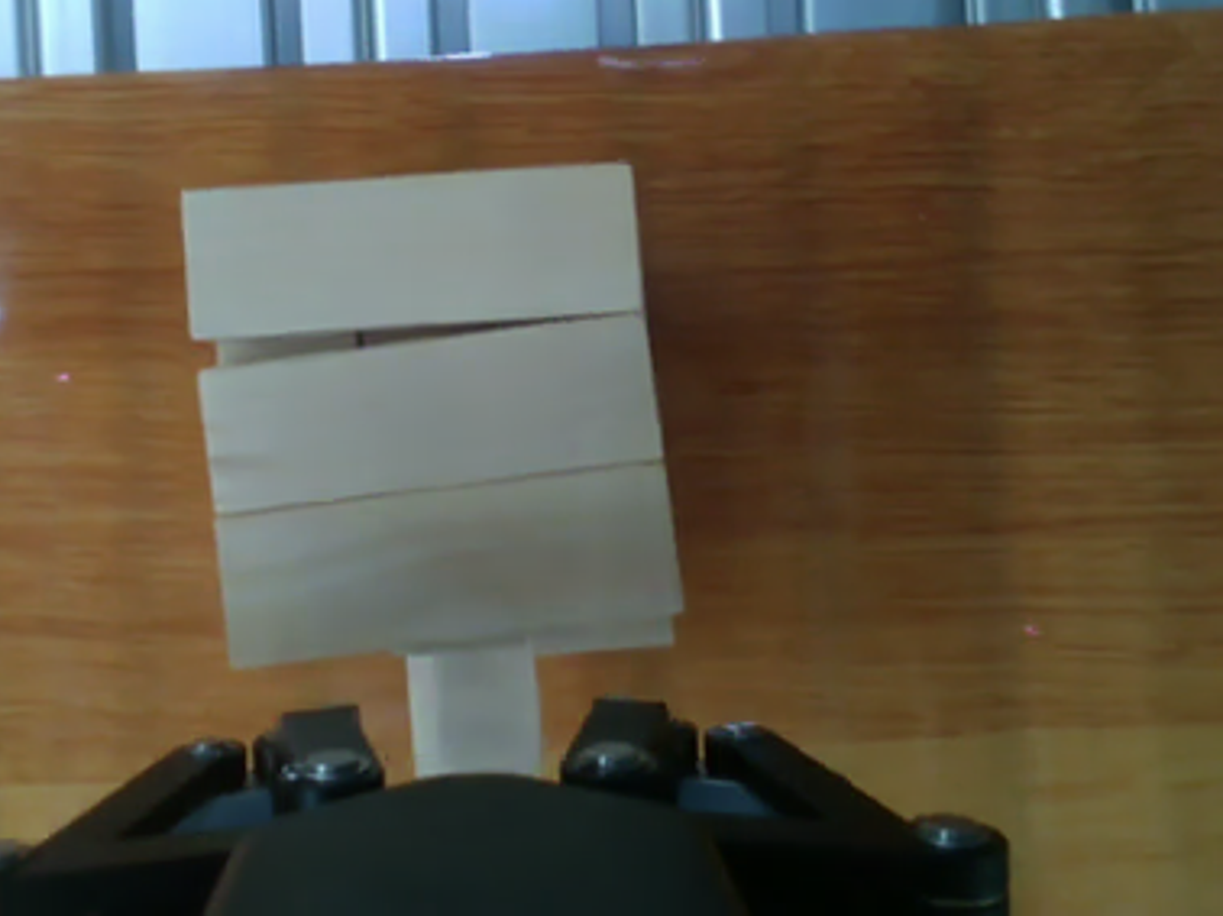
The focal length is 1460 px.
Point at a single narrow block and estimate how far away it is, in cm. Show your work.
Location: (473, 716)
Edges: (413, 718), (538, 707)
Size in the image = sqrt((538 - 413)^2 + (718 - 707)^2) = 125 px
Actual size: about 2.4 cm
Distance = focal length * actual size / size in the image = 1460 * 2.4 / 125 = 28.0 cm
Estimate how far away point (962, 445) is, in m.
0.34
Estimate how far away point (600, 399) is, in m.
0.24
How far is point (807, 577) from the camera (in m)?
0.34
